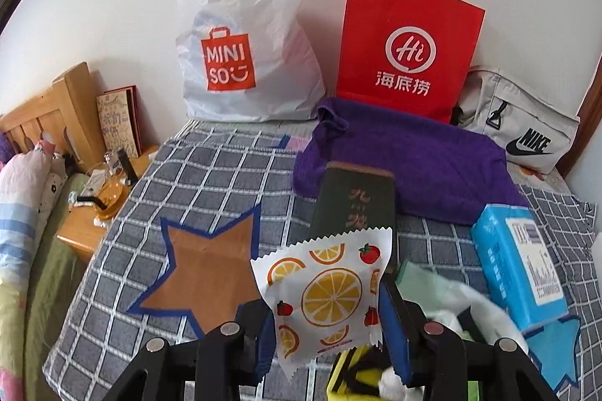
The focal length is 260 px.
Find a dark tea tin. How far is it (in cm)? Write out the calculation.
Position in the image: (356, 204)
Edge pixels: (316, 199), (395, 210)
Size in the image = √((395 - 316)² + (210 - 199)²) = 80 px
Physical size ≈ 7.6 cm
Distance = focal length × physical size / size in the image = 260 × 7.6 / 80 = 24.7 cm
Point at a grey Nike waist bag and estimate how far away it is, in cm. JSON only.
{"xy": [519, 125], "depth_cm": 39.1}
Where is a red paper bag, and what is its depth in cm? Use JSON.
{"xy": [406, 50], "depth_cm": 34.4}
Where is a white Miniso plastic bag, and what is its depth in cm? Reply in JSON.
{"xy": [243, 45], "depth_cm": 27.8}
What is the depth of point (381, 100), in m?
0.42
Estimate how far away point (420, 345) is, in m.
0.07
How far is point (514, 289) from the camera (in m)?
0.21
